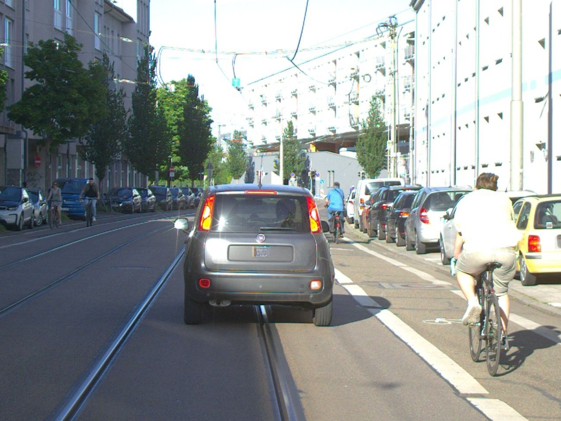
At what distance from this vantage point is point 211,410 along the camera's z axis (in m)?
10.3

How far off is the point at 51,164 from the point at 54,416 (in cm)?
7015

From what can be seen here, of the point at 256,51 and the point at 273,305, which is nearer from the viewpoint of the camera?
the point at 273,305

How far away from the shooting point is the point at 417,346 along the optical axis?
14708 millimetres

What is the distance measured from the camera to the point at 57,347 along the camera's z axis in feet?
45.9

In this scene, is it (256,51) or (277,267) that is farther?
(256,51)

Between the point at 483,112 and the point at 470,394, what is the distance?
40.7 metres

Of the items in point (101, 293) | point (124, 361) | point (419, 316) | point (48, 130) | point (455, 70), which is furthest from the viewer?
point (48, 130)

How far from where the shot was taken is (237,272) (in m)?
15.5

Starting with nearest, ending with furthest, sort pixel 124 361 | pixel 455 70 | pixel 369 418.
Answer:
pixel 369 418 → pixel 124 361 → pixel 455 70

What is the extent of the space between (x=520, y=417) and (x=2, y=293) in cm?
1195

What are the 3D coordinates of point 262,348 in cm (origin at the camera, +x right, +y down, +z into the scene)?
(-17, 129, 1416)

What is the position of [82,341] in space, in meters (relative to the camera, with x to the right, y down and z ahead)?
(-1.91, 1.26, 14.42)

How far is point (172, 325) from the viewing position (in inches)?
636

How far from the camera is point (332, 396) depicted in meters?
11.0

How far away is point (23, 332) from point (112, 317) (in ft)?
6.54

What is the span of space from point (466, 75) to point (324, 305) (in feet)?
146

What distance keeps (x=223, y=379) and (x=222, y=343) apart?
257 centimetres

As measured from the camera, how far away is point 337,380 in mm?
11861

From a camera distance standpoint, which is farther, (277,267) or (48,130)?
(48,130)

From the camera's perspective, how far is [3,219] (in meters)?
49.0

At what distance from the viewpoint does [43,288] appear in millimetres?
21828

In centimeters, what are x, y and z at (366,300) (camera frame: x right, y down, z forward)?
(116, 121, 2023)
